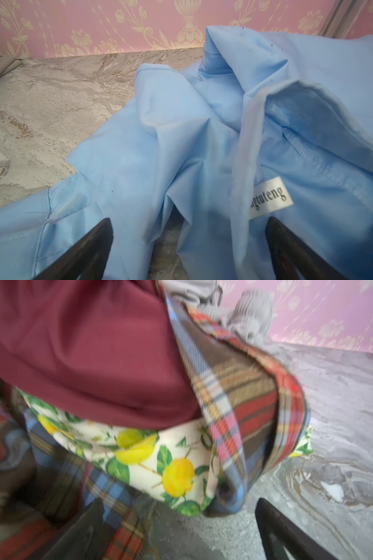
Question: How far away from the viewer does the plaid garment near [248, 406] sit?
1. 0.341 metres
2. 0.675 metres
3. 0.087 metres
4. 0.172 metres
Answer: 3

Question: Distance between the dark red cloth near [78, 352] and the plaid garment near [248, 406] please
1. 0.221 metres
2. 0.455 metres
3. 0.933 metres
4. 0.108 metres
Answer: 4

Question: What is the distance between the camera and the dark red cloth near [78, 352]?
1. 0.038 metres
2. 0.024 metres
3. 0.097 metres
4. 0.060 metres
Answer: 3

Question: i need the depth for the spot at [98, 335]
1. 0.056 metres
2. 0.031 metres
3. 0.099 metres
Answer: 3

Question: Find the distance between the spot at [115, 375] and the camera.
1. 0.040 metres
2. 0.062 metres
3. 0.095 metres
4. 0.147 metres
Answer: 3

